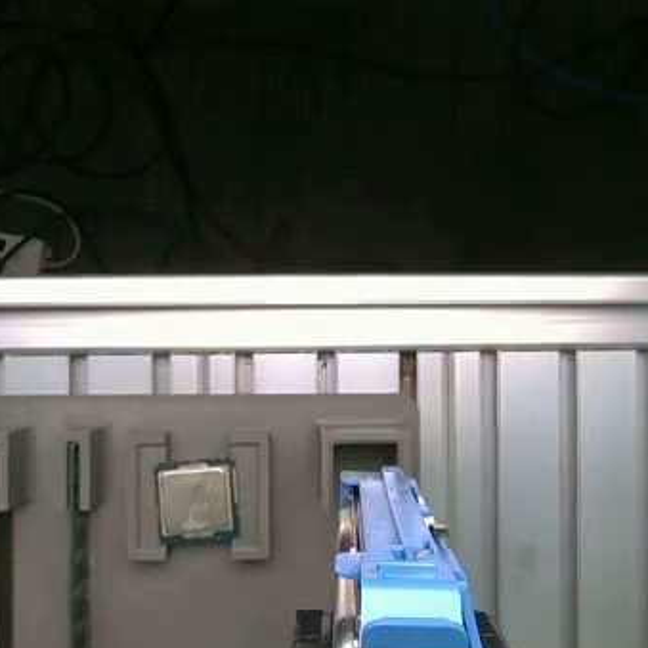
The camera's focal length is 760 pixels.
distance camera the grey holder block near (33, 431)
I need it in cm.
35.1 cm.

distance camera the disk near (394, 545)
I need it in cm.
15.9 cm.

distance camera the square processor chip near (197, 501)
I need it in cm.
34.6 cm.

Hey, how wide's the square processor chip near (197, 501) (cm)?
3.6 cm.

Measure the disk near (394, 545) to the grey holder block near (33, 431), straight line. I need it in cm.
25.0 cm.

